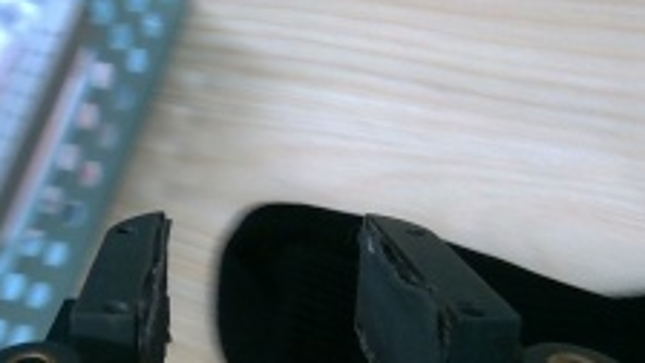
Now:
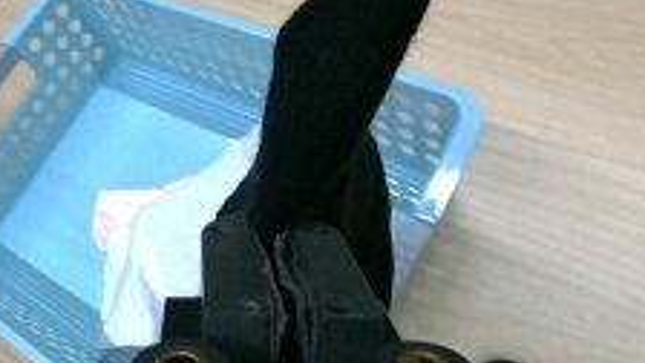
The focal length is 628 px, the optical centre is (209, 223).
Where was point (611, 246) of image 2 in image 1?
[397, 22]
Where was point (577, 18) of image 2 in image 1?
out of view
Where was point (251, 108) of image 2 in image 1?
out of view
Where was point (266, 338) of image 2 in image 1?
on the gripper
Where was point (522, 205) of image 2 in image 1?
out of view
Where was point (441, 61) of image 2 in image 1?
out of view
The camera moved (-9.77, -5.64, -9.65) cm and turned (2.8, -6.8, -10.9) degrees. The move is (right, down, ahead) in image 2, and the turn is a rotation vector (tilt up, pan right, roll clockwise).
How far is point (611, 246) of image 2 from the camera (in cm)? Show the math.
Same point in image 1: (397, 22)
Lens distortion: small
With the camera's turn undone = (397, 22) rotated by (-2.8, 6.8, 10.9) degrees = (512, 94)
Parallax in y = 94 - 246 = -152 px
Pixels from centre = 94 - 223 = -129 px
Depth = (focal length * move down - pixels from centre * move ahead) / parallax = (628 * (-5.64) - (-129) * (-9.65)) / (-152) = (-3541.92 - 1244.85) / (-152) = -4786.77 / (-152) = 31.5 cm
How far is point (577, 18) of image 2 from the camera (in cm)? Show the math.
Same point in image 1: out of view, so can't triangulate
Estimated depth ≈ 36.8 cm
